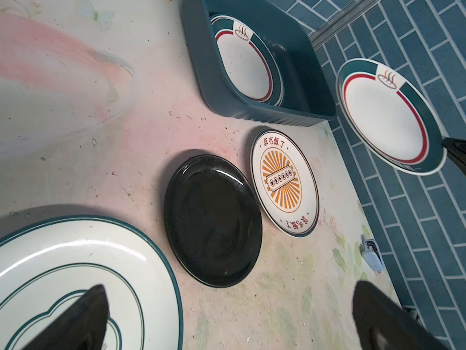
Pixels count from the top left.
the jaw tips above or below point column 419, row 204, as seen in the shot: below
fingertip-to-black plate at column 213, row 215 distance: 23 cm
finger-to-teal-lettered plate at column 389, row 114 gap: 37 cm
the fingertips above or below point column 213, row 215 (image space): below
